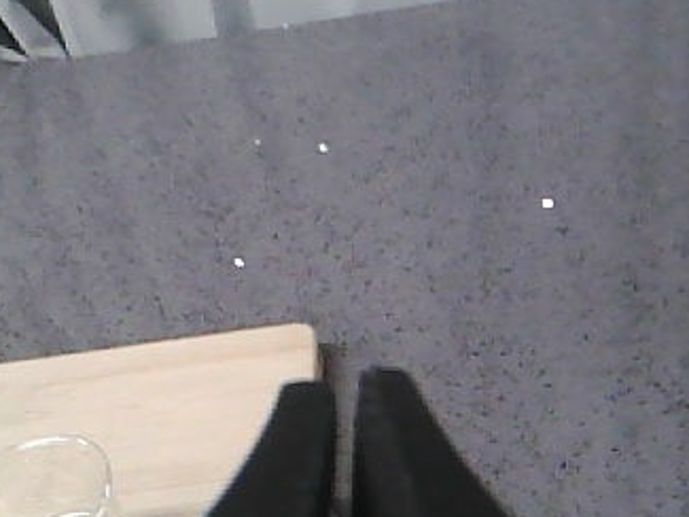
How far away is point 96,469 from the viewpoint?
1.068ft

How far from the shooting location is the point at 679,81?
572mm

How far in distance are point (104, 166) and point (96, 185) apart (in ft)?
0.064

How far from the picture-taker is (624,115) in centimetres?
55.6

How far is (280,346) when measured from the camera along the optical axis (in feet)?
1.423

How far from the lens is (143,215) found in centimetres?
56.1

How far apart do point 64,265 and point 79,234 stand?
1.03 inches

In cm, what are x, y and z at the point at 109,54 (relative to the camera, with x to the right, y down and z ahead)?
(-16.5, -14.3, 72.1)

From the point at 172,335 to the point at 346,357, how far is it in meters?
0.085

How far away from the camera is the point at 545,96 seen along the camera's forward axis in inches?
23.00

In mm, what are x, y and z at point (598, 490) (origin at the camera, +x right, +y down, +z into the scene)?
(90, 82, 378)

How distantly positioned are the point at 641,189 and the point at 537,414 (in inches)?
5.98

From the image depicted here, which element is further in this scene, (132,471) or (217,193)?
(217,193)

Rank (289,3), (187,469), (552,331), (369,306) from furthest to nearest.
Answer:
1. (289,3)
2. (369,306)
3. (552,331)
4. (187,469)

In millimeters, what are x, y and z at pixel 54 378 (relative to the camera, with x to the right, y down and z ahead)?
(-121, 49, 443)

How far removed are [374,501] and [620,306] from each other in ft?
1.213

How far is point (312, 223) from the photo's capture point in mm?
529

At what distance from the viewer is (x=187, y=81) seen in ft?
2.201

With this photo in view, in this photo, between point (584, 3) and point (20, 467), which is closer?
point (20, 467)

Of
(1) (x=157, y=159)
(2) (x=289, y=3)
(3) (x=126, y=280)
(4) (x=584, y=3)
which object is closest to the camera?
(3) (x=126, y=280)

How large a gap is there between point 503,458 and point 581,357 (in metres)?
0.060

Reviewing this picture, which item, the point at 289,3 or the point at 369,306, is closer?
the point at 369,306

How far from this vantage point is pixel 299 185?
21.91 inches
